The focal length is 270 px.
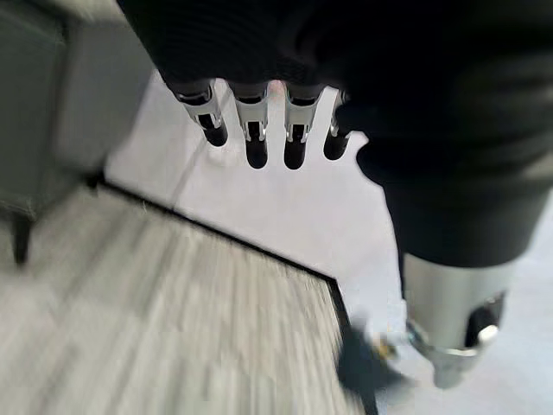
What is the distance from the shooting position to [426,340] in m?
0.120

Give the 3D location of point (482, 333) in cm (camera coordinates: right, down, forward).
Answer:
(6.9, 3.8, 9.4)

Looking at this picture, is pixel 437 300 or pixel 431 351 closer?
pixel 437 300

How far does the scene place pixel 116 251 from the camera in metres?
0.856

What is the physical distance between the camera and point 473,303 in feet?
0.275

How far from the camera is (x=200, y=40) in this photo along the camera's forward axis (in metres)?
0.067

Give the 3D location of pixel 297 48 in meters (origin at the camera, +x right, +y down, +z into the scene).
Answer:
(0.004, -0.042, 0.066)

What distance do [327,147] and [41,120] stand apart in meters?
0.404

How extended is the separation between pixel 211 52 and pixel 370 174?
5.7cm

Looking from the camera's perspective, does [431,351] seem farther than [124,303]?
No

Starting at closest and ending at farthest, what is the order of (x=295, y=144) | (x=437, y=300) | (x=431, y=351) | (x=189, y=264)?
(x=437, y=300) < (x=431, y=351) < (x=295, y=144) < (x=189, y=264)

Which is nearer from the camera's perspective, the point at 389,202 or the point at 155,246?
the point at 389,202

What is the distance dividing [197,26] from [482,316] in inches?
4.56

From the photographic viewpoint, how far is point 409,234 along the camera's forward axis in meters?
0.084

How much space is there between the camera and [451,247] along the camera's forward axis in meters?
0.074

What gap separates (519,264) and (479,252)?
0.903m

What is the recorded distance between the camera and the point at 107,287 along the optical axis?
2.559 feet

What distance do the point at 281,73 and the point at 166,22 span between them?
3.0 centimetres

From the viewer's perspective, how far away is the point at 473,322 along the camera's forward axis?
0.289 feet

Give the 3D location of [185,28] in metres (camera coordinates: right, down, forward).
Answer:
(-0.023, -0.046, 0.065)

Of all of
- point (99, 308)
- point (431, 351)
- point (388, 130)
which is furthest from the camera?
point (99, 308)

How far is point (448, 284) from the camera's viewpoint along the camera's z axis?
0.273ft

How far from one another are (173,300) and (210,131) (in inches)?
31.64
